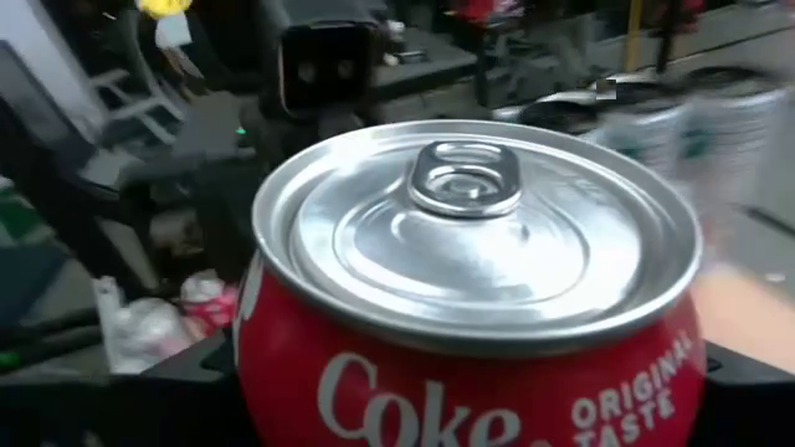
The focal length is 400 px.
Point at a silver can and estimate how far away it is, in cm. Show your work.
Location: (478, 236)
Edge pixels: (257, 238), (699, 238)
Apparent size = 699 - 257 = 442 px
Physical size ≈ 6.9 cm
Distance = focal length * physical size / apparent size = 400 * 6.9 / 442 = 6.2 cm
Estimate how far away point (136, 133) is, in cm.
254.5
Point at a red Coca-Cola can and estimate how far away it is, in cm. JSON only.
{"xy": [467, 314], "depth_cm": 5.5}
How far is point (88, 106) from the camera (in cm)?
273.9
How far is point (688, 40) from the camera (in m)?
3.14
